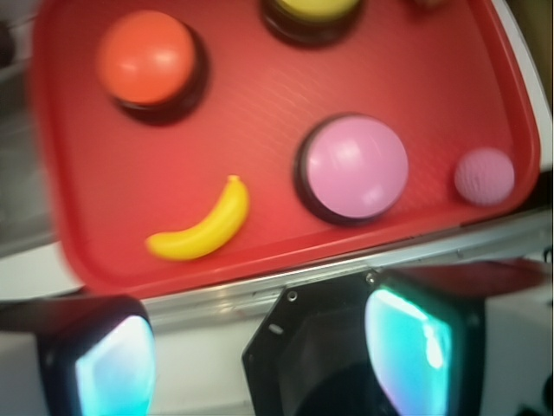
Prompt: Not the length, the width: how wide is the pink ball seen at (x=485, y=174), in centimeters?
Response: 4.3 cm

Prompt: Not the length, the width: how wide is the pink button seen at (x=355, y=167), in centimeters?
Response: 7.4 cm

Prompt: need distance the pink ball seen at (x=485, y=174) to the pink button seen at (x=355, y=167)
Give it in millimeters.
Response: 100 mm

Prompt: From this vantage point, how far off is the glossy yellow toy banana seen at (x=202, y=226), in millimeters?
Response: 216 mm

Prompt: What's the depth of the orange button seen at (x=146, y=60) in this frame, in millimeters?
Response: 199 mm

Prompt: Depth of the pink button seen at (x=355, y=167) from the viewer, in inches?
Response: 7.8 in

